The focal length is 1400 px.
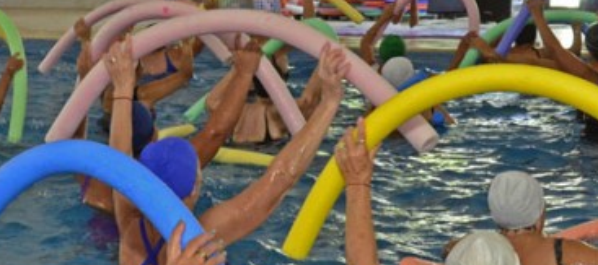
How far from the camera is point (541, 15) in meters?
10.6

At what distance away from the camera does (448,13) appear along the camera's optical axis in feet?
67.8

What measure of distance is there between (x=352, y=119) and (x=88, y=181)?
527 cm

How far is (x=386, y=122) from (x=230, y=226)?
946 millimetres

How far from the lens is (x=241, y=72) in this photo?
269 inches

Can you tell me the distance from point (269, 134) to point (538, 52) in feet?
7.47

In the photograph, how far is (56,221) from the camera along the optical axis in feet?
28.1

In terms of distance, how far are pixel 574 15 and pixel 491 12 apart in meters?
7.70

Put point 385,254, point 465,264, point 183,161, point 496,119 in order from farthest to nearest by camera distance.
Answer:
point 496,119
point 385,254
point 183,161
point 465,264

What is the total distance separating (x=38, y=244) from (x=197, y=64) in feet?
30.4

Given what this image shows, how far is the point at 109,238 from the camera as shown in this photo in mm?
7874

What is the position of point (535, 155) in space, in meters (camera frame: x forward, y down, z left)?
(11.06, 0.18, -1.83)

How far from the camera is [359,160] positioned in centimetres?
466

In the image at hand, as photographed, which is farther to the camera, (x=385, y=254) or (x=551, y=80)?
(x=385, y=254)

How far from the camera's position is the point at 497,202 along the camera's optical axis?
20.3ft

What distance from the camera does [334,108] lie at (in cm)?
522

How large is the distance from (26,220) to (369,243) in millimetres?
4450

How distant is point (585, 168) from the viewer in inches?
414

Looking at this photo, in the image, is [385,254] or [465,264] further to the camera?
[385,254]

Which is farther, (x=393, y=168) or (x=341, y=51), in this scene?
(x=393, y=168)

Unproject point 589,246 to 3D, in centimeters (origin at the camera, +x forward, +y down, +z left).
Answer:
(664, 53, -134)

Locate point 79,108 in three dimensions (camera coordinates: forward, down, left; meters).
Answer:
(6.61, -0.12, 1.05)

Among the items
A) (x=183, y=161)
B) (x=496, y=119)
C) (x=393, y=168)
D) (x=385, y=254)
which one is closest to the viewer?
(x=183, y=161)
